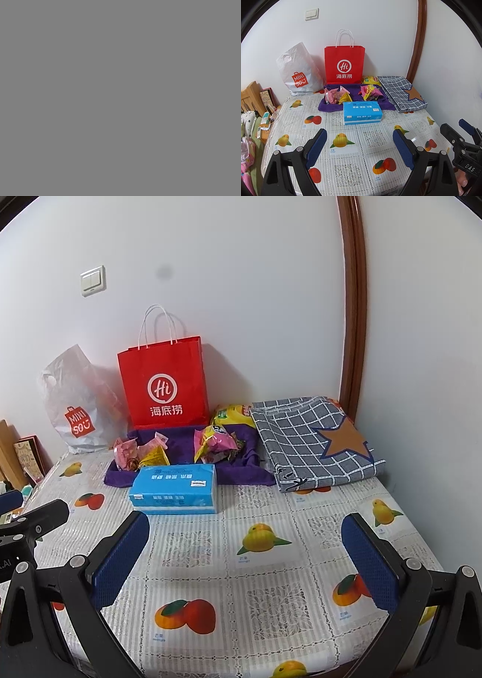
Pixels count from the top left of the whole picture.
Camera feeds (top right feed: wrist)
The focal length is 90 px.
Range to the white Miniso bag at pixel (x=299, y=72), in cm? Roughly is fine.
41 cm from the camera.
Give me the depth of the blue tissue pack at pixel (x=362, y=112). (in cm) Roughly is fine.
36 cm from the camera.
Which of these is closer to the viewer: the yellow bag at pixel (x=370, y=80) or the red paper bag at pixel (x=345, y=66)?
It's the red paper bag.
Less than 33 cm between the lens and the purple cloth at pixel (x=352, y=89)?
no
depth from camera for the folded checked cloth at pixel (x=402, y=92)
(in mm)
I'd say 584 mm.
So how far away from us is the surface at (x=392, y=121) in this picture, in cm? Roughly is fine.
Roughly 41 cm from the viewpoint.
